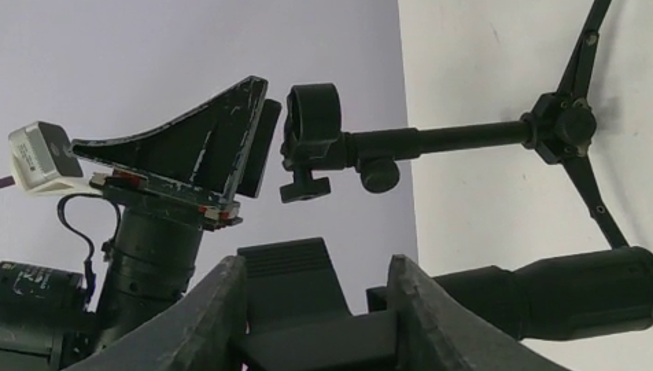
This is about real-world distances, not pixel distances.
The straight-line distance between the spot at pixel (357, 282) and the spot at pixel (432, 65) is 319 mm.
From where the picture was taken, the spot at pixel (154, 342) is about 88 mm away.
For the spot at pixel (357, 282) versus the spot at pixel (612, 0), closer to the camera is the spot at pixel (612, 0).
